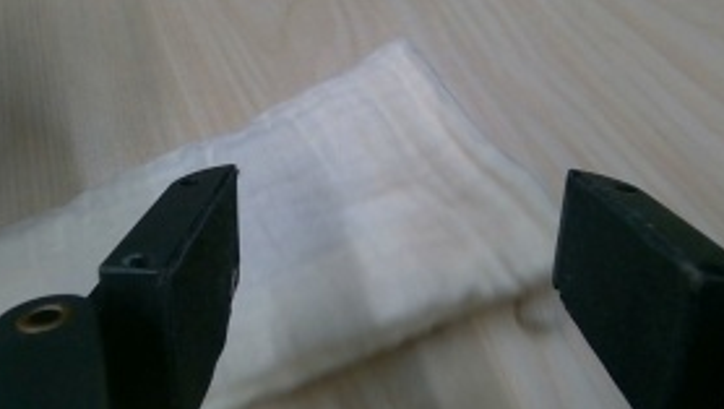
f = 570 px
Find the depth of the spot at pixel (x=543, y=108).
Its depth is about 17.1 cm.

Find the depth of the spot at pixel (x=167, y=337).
Its depth is about 6.6 cm.

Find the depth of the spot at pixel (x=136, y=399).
Its depth is about 6.9 cm.

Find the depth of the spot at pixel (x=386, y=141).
Its depth is about 16.7 cm.

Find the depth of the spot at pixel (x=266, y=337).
Its depth is about 14.2 cm.

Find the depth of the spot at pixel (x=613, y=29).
Its depth is about 18.5 cm.

